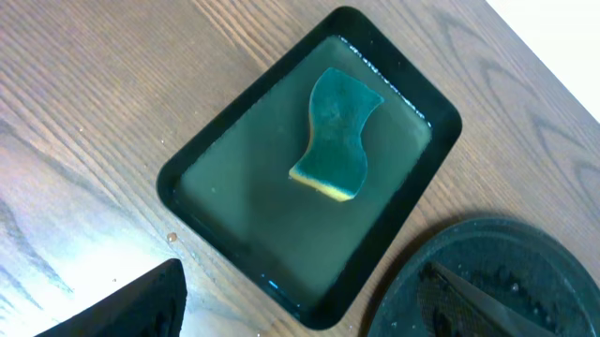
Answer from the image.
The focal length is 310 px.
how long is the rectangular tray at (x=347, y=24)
26.7 cm.
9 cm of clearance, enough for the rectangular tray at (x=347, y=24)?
No.
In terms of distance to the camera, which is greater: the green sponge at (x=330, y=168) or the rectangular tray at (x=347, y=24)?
The rectangular tray.
